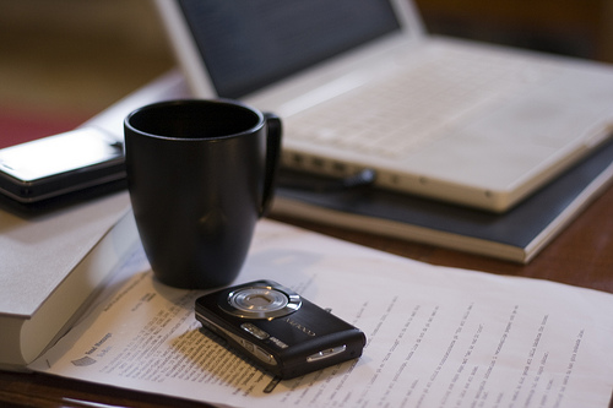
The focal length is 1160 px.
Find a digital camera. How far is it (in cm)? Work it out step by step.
Position in the image: (278, 328)
Edges: (196, 303), (361, 354)
Span in pixels = √((361 - 196)² + (354 - 303)²) = 173 px
True span ≈ 9.4 cm
Distance = focal length × true span / span in pixels = 1160 × 9.4 / 173 = 63.0 cm
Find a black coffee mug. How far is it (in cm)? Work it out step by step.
Position in the image: (200, 185)
Edges: (190, 286), (207, 102)
Span in pixels = √((207 - 190)² + (286 - 102)²) = 185 px
True span ≈ 10.8 cm
Distance = focal length × true span / span in pixels = 1160 × 10.8 / 185 = 67.7 cm
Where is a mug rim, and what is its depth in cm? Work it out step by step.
Position in the image: (196, 103)
Edges: (124, 119), (264, 117)
Span in pixels = √((264 - 124)² + (119 - 117)²) = 140 px
True span ≈ 8.4 cm
Distance = focal length × true span / span in pixels = 1160 × 8.4 / 140 = 69.6 cm
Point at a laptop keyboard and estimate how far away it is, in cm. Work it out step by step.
Position in the image: (411, 103)
Edges: (293, 137), (543, 66)
Span in pixels = √((543 - 293)² + (137 - 66)²) = 260 px
True span ≈ 21.5 cm
Distance = focal length × true span / span in pixels = 1160 × 21.5 / 260 = 95.9 cm
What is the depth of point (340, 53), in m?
1.076
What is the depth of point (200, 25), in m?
0.922
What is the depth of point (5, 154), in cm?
74.5
